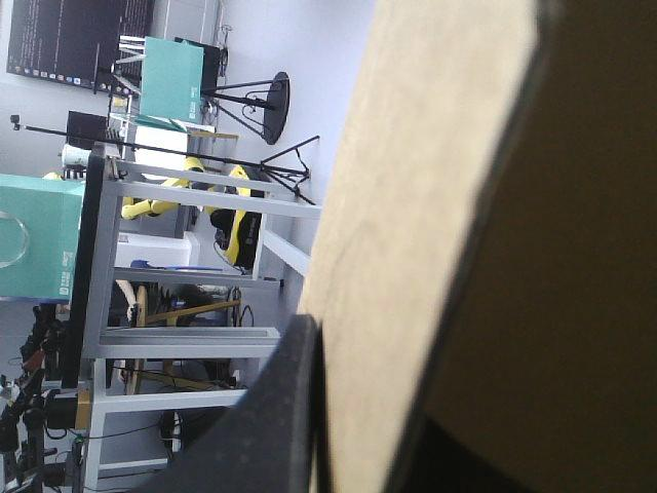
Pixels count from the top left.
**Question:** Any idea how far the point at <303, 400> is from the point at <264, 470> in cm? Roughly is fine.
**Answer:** approximately 2 cm

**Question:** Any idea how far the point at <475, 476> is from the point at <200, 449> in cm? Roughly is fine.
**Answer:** approximately 3 cm

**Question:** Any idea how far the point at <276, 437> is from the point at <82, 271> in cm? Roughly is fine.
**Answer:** approximately 139 cm

